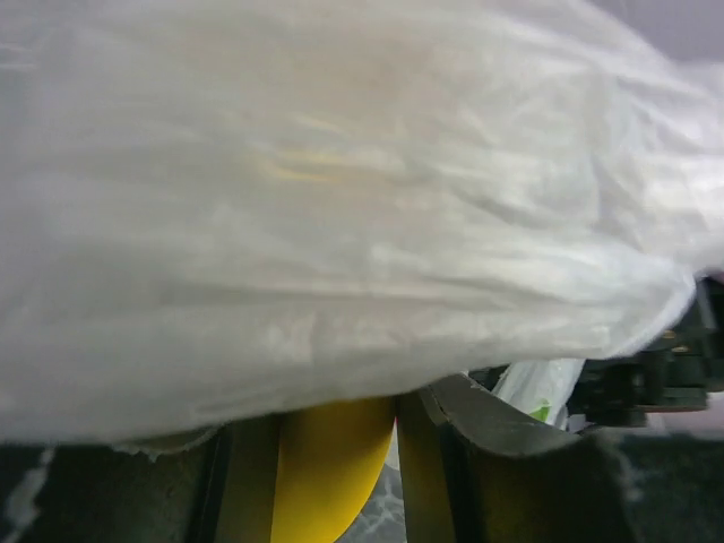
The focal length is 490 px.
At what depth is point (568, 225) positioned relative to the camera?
0.699ft

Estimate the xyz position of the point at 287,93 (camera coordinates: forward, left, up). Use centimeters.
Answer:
(15.0, 2.3, 5.5)

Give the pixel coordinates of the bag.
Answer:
(312, 204)

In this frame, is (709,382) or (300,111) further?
(709,382)

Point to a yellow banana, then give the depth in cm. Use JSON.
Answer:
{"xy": [330, 485], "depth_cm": 12.0}

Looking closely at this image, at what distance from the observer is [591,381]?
313 millimetres

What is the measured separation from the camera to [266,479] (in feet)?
0.332

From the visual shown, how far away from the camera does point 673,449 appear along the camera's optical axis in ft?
0.109

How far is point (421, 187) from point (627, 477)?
14.4 centimetres

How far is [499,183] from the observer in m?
0.192

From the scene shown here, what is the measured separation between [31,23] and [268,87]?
90 millimetres

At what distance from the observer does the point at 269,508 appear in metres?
0.106

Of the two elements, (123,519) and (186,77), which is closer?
(123,519)

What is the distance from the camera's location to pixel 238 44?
15.1cm

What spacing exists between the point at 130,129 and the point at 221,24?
4.5cm

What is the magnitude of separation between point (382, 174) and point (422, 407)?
8.9cm

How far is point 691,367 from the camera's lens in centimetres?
29.0

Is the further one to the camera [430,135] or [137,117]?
[430,135]

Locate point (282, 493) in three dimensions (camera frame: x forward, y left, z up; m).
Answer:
(0.113, 0.019, -0.052)
